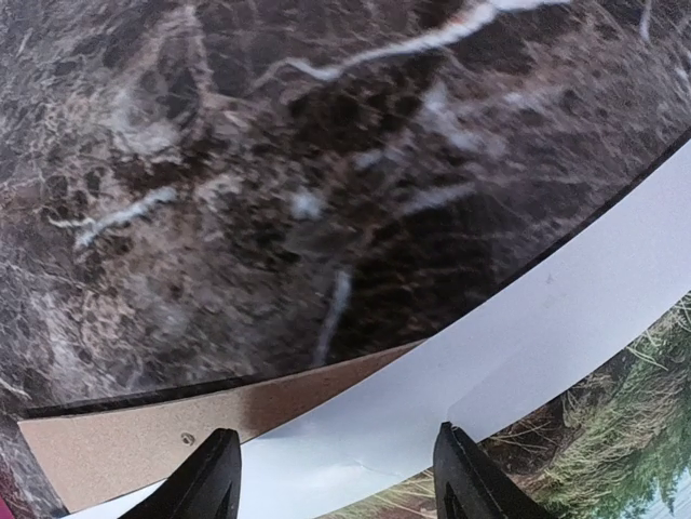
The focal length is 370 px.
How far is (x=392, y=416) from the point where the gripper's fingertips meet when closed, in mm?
18

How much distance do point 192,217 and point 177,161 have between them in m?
0.017

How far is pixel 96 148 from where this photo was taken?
0.333 ft

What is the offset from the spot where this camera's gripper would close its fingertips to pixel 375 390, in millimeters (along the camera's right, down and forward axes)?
(11, -16, 4)

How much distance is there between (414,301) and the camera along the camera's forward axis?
9.4 cm

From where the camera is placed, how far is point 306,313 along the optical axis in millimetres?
98

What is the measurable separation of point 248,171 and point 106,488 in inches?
5.95

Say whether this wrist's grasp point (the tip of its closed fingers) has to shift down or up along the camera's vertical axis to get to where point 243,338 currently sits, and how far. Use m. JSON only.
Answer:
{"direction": "up", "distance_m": 0.030}

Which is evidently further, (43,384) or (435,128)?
(43,384)

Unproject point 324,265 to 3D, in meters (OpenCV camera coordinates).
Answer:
(-0.003, 0.001, 0.096)

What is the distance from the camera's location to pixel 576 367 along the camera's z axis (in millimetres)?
87

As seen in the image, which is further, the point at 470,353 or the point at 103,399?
the point at 103,399

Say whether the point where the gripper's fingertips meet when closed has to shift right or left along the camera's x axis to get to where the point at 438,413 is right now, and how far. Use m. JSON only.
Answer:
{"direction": "right", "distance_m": 0.029}

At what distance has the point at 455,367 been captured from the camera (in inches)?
3.68

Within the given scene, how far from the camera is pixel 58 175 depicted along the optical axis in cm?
10.5

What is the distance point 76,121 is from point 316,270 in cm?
10.1

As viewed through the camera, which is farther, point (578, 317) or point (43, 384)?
point (43, 384)

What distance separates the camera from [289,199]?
0.094 m

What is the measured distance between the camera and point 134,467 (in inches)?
4.58

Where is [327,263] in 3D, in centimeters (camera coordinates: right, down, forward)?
(-0.2, 0.1, 9.5)

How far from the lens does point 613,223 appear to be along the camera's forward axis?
0.269ft

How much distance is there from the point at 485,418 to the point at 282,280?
70 millimetres

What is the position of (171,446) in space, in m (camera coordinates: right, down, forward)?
(-0.058, 0.066, 0.111)

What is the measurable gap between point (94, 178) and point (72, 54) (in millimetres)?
53

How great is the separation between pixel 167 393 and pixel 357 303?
71mm
